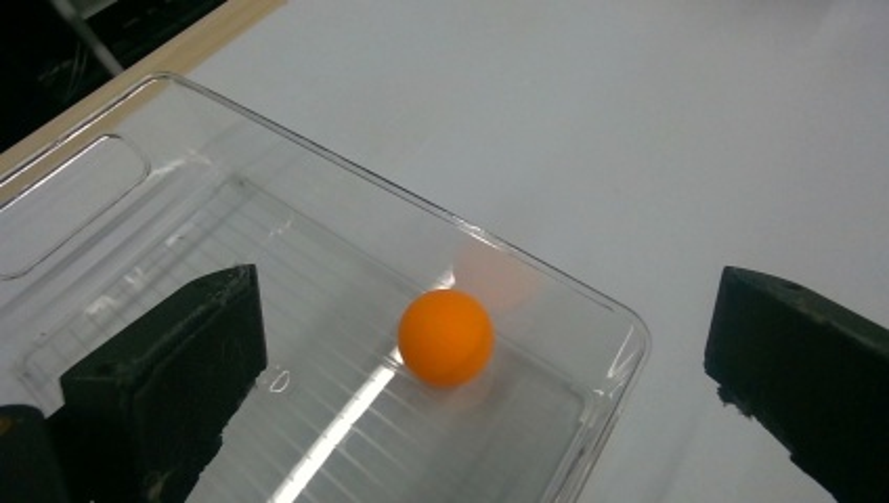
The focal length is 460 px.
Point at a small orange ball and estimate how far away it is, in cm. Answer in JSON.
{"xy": [445, 330], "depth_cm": 18.3}
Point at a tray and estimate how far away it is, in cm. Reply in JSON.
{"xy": [181, 191], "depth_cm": 30.0}
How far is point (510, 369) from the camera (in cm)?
21.2
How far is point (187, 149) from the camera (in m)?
0.294
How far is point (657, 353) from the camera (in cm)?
21.0
